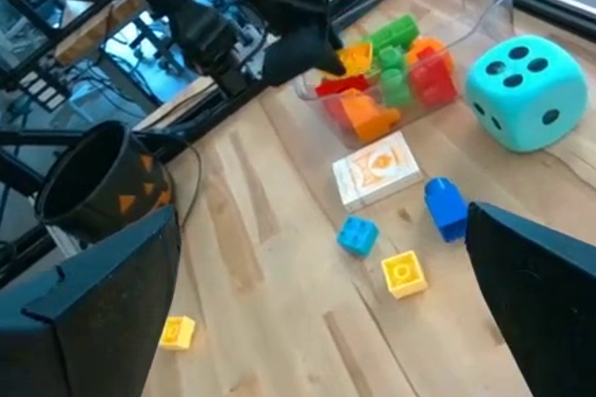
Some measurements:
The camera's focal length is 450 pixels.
If the light-blue block near (525, 81) should be pushed toward the small yellow block near (404, 273), do the fingers go on its right or left side in the camera image?
Right
To reach the light-blue block near (525, 81) starting at the small yellow block near (404, 273), which would be the wrong way to move in the image, left or right?
Left
